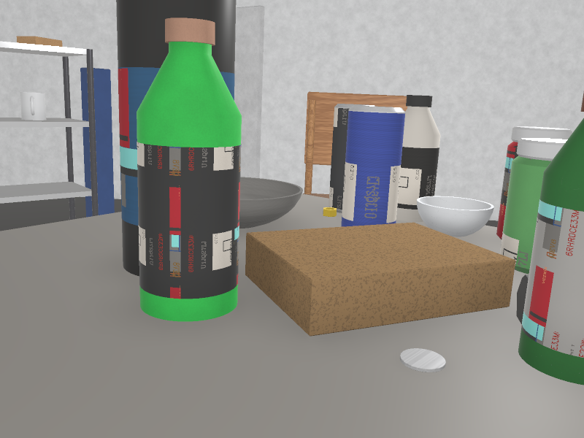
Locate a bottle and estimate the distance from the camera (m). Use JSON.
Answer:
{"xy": [417, 157], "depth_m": 0.638}

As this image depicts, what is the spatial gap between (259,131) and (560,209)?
8.282 ft

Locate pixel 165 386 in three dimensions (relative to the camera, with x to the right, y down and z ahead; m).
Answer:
(-0.061, 0.081, 0.264)

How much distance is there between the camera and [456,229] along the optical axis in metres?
0.574

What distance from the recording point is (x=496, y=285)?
37.8cm

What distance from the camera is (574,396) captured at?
27.1cm

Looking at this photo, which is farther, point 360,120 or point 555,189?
point 360,120

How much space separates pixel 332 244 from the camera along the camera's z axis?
40.0 centimetres

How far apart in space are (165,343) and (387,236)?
19.9 cm

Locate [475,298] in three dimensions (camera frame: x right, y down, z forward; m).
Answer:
(0.125, 0.055, 0.373)

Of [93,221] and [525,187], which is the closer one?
[525,187]

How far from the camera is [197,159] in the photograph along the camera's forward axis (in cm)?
31.9

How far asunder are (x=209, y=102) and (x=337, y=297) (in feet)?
0.453

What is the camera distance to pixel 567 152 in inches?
11.06

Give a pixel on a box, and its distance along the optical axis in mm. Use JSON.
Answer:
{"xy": [374, 275], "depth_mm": 335}

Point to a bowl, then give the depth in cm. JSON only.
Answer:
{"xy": [454, 217], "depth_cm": 56.5}

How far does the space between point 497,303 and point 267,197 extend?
13.36 inches

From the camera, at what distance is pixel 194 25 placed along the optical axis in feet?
1.047

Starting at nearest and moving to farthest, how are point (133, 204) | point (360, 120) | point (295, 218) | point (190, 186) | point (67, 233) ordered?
point (190, 186), point (133, 204), point (360, 120), point (67, 233), point (295, 218)

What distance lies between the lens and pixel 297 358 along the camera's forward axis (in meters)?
0.298
